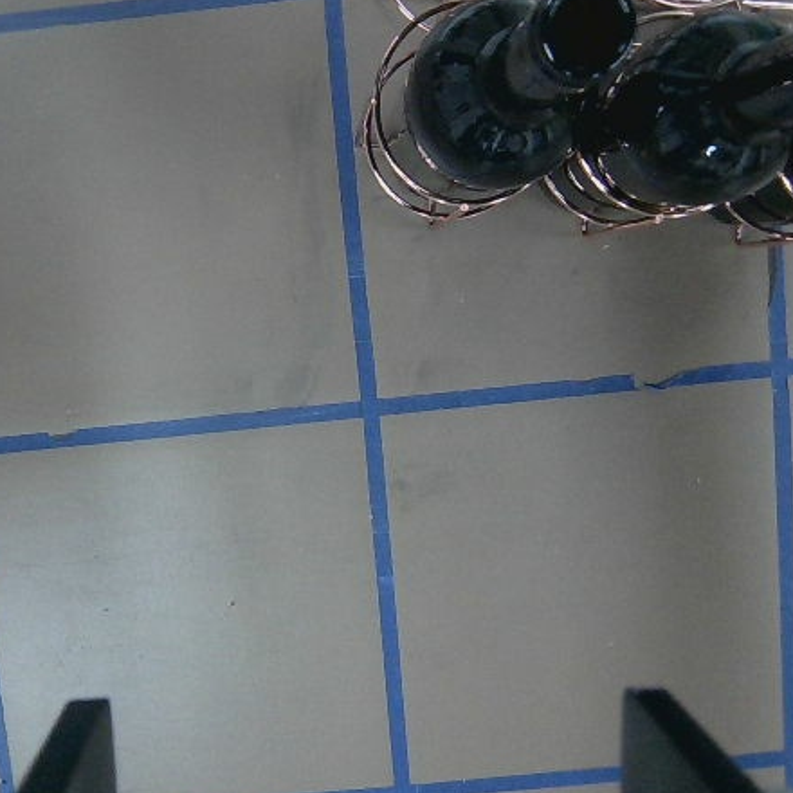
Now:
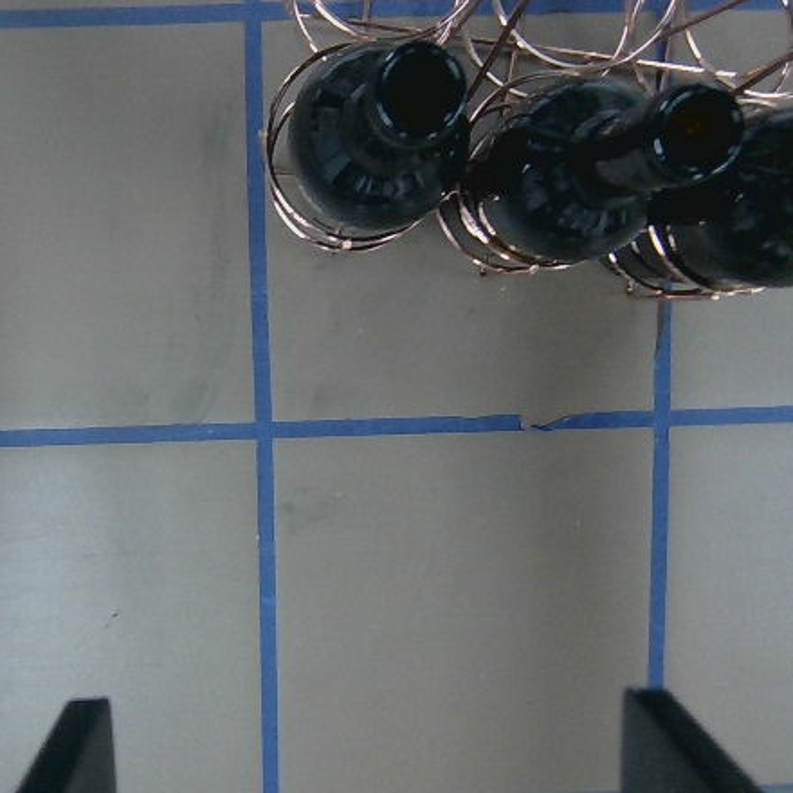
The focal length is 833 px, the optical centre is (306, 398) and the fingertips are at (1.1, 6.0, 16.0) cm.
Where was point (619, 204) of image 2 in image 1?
[763, 139]
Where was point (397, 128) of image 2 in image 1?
[560, 66]
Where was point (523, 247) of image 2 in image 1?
[647, 195]
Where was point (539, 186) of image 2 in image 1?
[674, 129]
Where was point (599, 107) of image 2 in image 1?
[734, 42]
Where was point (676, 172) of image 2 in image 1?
out of view
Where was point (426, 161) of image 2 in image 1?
[558, 113]
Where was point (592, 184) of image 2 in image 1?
[737, 119]
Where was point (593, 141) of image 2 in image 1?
[736, 78]
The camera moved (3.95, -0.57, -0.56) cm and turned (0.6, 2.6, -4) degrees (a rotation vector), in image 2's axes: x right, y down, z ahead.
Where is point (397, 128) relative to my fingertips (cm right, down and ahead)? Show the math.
In image 1: (560, 66)
Lens distortion: small
Corrected for the turn = (560, 66) rotated by (-0.6, -2.6, 4) degrees = (540, 97)
Shift in x = 540 - 397 = 143 px
Pixels from centre = 540 - 306 = 234 px
Depth = (focal length * move right - pixels from centre * move ahead) / shift = (833 * 3.95 - 234 * (-0.56)) / 143 = (3290.35 - (-131.04)) / 143 = 3421.39 / 143 = 23.9 cm
Right of the camera = (x - centre x) * depth / focal length = (397 - 306) * 23.9 / 833 = 2.6 cm
Down from the camera = (y - centre y) * depth / focal length = (128 - 398) * 23.9 / 833 = -7.7 cm
Offset = (right, down, depth) - fingertips = (2.6, -7.7, 23.9) - (1.1, 6.0, 16.0) = (1.5, -13.7, 7.9) cm
If I closed now, would that point be between the fingertips? no
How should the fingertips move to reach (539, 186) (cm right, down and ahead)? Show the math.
In image 1: (674, 129)
Lens distortion: small
Corrected for the turn = (674, 129) rotated by (-0.6, -2.6, 4) degrees = (646, 168)
Shift in x = 646 - 539 = 107 px
Pixels from centre = 646 - 306 = 340 px
Depth = (focal length * move right - pixels from centre * move ahead) / shift = (833 * 3.95 - 340 * (-0.56)) / 107 = (3290.35 - (-190.4)) / 107 = 3480.75 / 107 = 32.5 cm
Right of the camera = (x - centre x) * depth / focal length = (539 - 306) * 32.5 / 833 = 9.1 cm
Down from the camera = (y - centre y) * depth / focal length = (186 - 398) * 32.5 / 833 = -8.3 cm
Offset = (right, down, depth) - fingertips = (9.1, -8.3, 32.5) - (1.1, 6.0, 16.0) = (8.0, -14.3, 16.5) cm
If I closed now, would that point be between the fingertips? no
